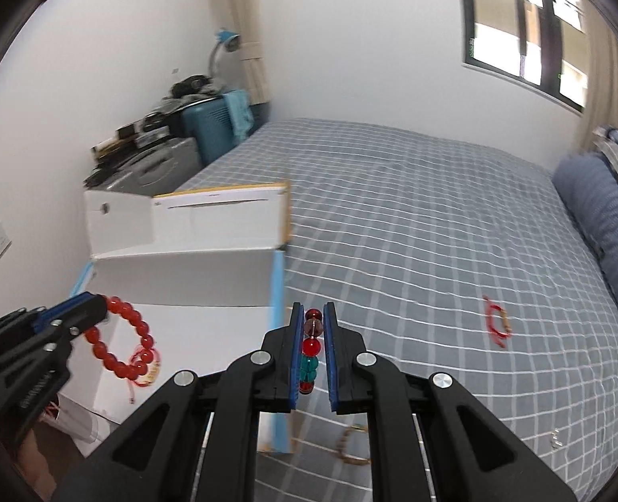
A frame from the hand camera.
For this image, determine the depth of the surface at (251, 105). I need it in centimetres. -> 107.0 cm
For this image, determine the depth of the surface at (331, 460). I need it in centimetres. -> 20.6 cm
For this image, determine the depth of the surface at (350, 201). I need it in centimetres. -> 64.5 cm
For this image, determine the depth of the surface at (236, 232). I need it in centimetres. -> 52.7 cm
For this image, determine the depth of the surface at (376, 267). I need it in centimetres. -> 44.2 cm
